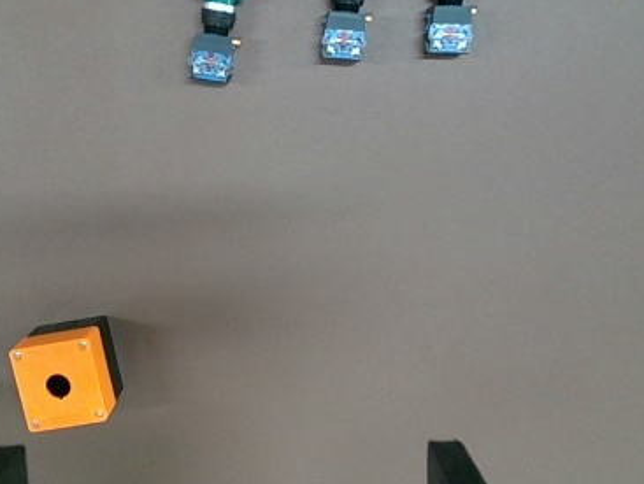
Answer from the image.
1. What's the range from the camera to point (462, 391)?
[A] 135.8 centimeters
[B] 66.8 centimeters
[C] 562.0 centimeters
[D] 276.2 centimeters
B
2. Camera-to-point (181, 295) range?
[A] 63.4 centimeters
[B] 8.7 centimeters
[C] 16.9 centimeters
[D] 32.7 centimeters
A
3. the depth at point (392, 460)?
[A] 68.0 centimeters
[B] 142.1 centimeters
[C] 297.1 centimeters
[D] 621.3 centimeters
A
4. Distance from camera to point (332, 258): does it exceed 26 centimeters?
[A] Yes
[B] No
A
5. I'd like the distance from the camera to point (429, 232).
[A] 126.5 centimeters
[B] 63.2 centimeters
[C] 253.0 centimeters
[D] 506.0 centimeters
B
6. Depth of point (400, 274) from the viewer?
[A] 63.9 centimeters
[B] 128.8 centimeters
A
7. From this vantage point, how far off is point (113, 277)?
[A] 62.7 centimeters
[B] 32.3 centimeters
A
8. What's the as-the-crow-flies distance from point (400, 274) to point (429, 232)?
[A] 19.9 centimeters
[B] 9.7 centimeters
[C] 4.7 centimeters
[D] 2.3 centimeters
C
